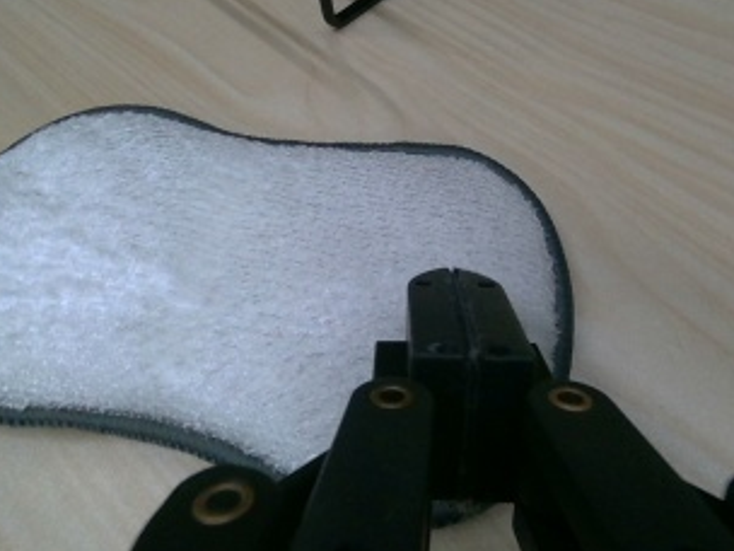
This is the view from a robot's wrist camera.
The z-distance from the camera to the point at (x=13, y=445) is 134 mm.
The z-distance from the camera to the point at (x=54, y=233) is 145 mm.
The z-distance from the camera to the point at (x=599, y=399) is 68 mm.
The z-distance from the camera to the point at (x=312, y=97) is 174 mm.
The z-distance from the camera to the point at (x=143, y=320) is 141 mm.
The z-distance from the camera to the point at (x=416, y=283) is 100 mm.
